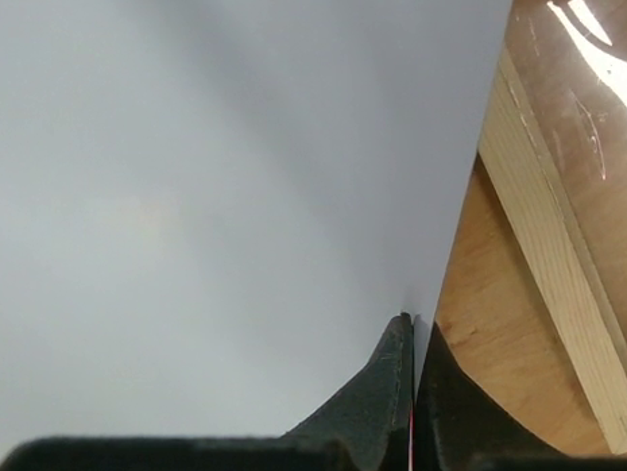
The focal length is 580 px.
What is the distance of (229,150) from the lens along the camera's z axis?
7.99 inches

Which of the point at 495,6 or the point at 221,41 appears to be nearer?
the point at 495,6

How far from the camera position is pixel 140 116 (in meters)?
0.205

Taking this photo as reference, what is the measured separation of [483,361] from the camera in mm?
207

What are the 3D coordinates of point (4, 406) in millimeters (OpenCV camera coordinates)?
(-121, 69, 252)

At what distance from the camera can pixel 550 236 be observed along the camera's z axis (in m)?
0.169

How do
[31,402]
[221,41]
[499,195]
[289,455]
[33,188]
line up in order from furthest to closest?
1. [31,402]
2. [33,188]
3. [221,41]
4. [499,195]
5. [289,455]

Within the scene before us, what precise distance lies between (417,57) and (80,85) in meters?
0.109

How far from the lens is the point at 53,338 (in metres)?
0.238

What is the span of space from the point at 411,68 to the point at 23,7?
0.396ft

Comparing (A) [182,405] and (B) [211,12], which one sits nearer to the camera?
(B) [211,12]

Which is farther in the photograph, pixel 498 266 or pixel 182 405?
pixel 182 405

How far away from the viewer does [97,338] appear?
23.4 centimetres

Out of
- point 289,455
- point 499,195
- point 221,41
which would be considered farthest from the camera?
point 221,41

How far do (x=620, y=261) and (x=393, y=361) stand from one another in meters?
0.116

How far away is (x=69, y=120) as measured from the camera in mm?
211

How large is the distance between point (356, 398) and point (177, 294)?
142 mm

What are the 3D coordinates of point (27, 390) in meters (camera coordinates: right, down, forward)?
(-0.110, 0.061, 0.247)

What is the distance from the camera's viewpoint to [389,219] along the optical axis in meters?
0.199

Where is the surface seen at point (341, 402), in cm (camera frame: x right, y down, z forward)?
(0.5, 2.6, 9.1)

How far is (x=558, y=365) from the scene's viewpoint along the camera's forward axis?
0.200 meters

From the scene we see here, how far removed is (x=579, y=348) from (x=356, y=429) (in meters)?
0.126
